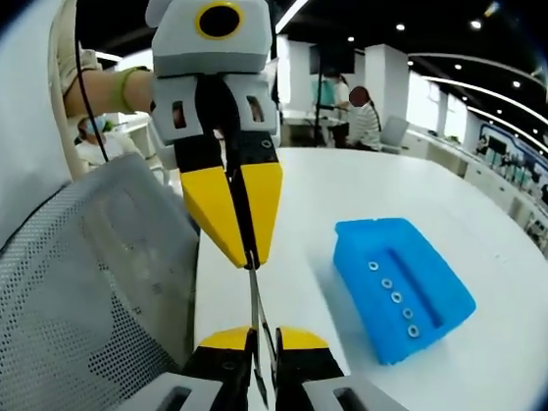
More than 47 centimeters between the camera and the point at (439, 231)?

no

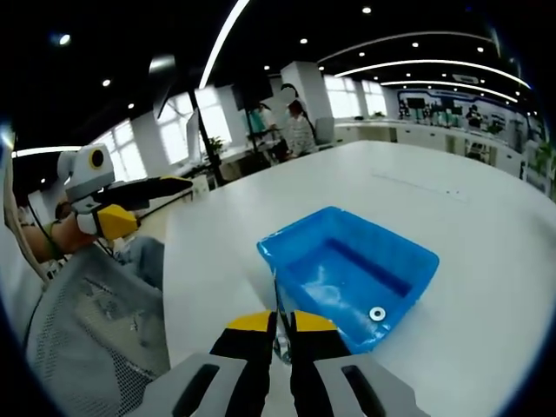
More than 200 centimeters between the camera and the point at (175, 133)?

yes

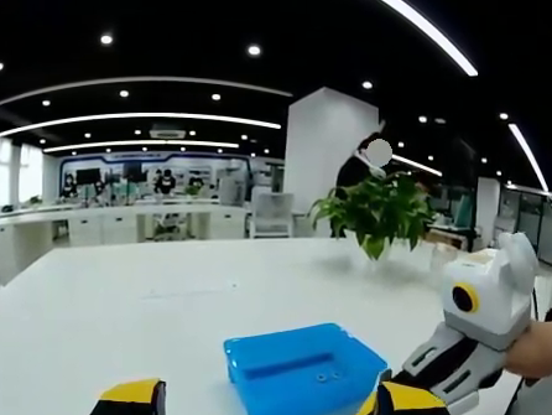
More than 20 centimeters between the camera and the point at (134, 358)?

yes

